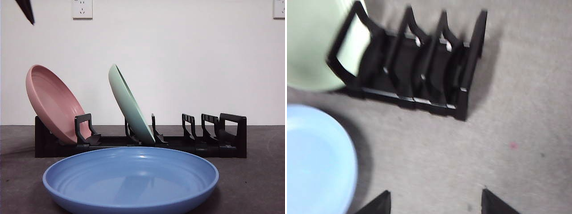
Which way is the blue plate located at 296,178 from the fingertips, left or right, and how far? Measure in mm. Roughly is fine. Just the number. Count right as positive.
-180
please estimate depth for the blue plate located at 296,178
Measure in mm. Roughly is fine. Just the number.
335
